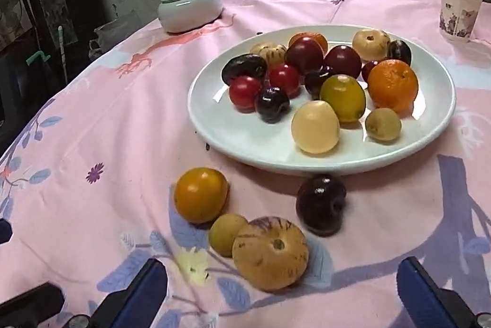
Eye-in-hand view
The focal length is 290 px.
Suppose the striped tan melon-like fruit located at (271,260) stays put and the pale green lidded jar gets nudged away from it. Seen from the camera, does the pale green lidded jar slide right or left? Answer: left
Facing the camera, which way do I nudge the small green-yellow fruit located at (225,233) so it gets nearer the dark plum, my left or right? Answer: left
If a caption for this image read 'the pale green lidded jar is on the left, the dark plum is on the right', would the caption contain an error? Answer: no
To push the striped tan melon-like fruit located at (271,260) away from the paper cup, should I put my hand on the right or left side of the striped tan melon-like fruit located at (271,260), as seen from the camera? Answer: right
If I poke the right side of the paper cup, as seen in the image, does it move closer to the small green-yellow fruit located at (225,233)? Answer: yes
